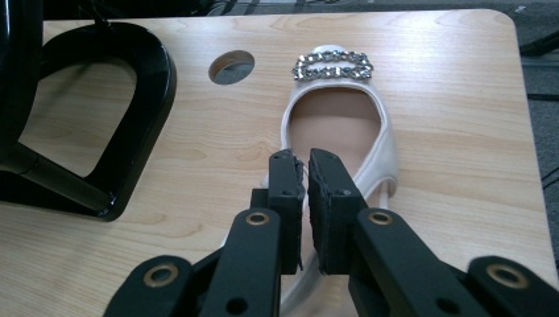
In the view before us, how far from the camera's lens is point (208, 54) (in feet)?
1.031

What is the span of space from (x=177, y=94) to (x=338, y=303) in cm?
24.0

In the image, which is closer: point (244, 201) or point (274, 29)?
point (244, 201)

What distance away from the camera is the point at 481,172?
19.0cm

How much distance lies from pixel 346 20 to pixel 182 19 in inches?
8.13

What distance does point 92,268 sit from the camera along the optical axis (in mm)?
212

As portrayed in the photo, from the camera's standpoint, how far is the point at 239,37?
1.049 feet

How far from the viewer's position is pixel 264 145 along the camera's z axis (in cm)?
23.7

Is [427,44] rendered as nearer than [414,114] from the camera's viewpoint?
No

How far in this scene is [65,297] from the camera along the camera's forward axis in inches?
8.08

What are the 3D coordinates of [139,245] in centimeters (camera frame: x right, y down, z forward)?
(-10.5, 6.4, 21.4)

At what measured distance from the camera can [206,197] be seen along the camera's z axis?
22.3 centimetres

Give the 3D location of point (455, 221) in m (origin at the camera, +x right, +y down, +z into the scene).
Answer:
(0.111, 0.039, 0.178)

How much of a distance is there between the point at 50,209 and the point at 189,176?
11.9 centimetres

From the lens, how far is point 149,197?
0.768 feet

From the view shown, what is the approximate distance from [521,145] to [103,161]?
12.73 inches

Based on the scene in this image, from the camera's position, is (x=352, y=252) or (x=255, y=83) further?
(x=255, y=83)
